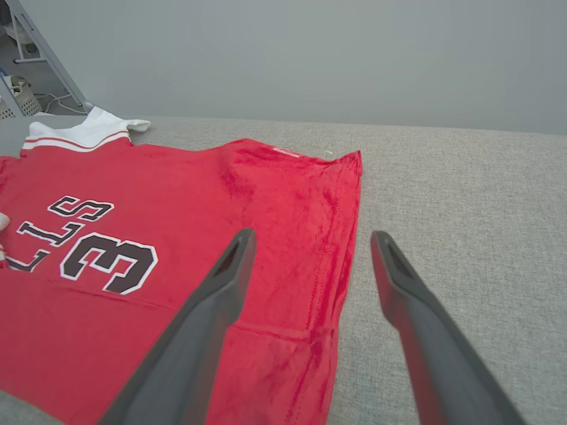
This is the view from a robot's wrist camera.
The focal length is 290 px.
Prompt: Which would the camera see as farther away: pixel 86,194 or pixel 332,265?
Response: pixel 86,194

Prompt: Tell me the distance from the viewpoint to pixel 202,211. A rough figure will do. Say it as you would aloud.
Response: twenty-six centimetres

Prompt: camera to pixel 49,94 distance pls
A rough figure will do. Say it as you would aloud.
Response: one hundred fifty-five centimetres

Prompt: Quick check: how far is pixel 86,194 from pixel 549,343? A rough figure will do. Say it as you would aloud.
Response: thirty-nine centimetres

